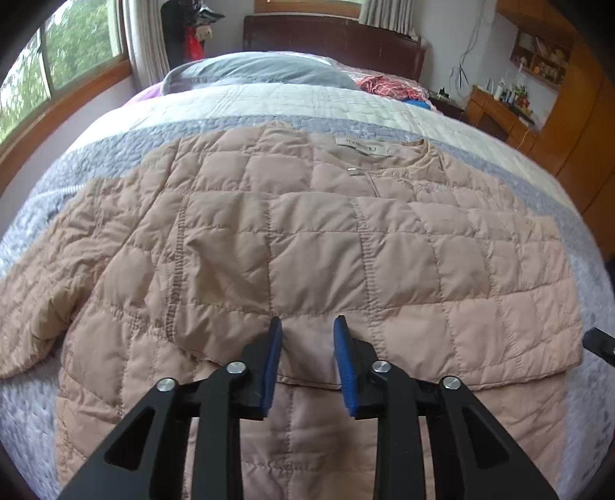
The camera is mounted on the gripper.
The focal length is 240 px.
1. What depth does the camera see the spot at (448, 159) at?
231 millimeters
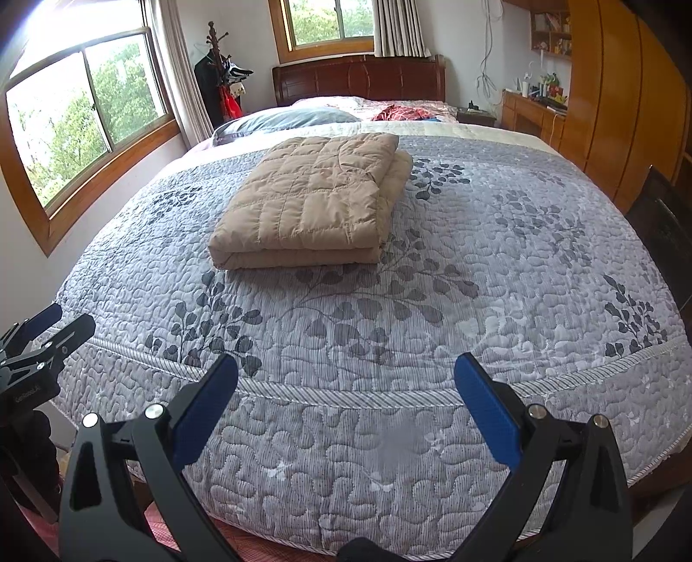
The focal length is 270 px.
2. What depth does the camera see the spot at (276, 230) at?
274 millimeters
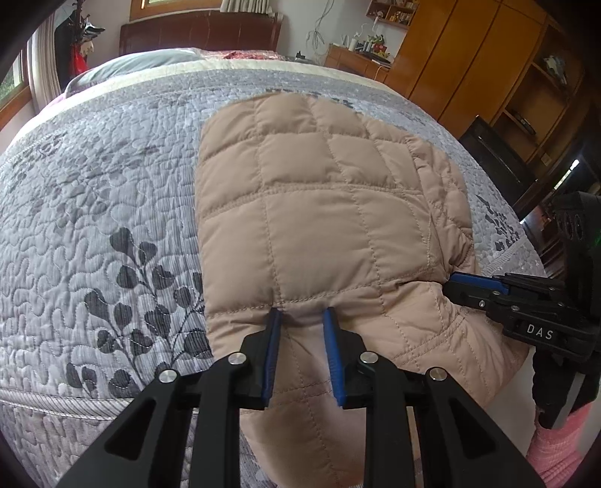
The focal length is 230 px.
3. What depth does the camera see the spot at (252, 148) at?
149 millimeters
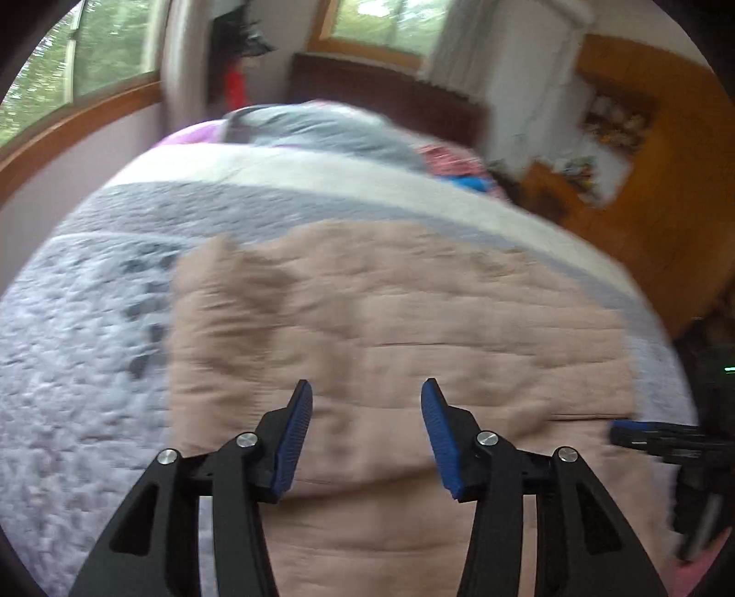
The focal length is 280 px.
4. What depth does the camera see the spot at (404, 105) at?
1930 millimeters
